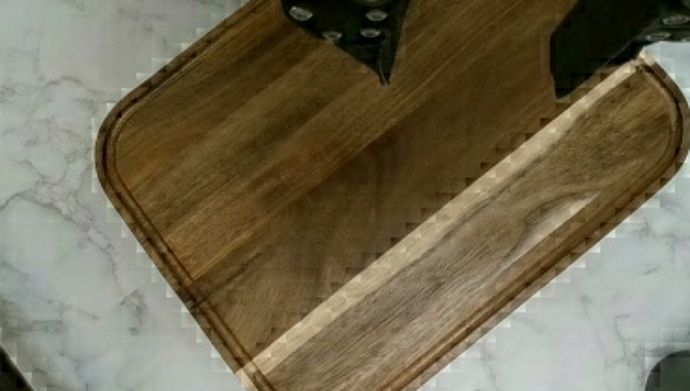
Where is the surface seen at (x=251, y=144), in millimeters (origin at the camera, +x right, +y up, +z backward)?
(-73, 40, -454)

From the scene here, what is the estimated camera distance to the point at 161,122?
1.515 ft

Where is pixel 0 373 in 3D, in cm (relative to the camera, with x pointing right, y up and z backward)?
(-21.7, -11.2, -37.3)

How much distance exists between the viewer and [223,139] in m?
0.456

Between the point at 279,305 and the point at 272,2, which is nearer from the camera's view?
the point at 279,305

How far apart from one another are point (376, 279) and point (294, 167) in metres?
0.107

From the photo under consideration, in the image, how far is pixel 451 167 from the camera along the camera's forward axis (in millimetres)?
438

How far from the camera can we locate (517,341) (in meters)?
0.430

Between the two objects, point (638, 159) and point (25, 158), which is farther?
point (25, 158)

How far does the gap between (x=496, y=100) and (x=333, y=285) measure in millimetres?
189

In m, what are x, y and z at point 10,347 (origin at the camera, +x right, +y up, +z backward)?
(-0.259, -0.117, -0.458)

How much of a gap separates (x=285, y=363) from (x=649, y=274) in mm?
281

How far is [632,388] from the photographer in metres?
0.423

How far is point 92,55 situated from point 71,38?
0.024m

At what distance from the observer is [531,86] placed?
0.442 m

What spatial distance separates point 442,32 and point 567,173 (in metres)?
0.147

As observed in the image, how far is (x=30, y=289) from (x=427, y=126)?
1.100ft

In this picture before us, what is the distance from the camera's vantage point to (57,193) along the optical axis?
47.1cm

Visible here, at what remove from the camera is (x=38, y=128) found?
0.478m

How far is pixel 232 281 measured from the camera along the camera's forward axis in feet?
1.434
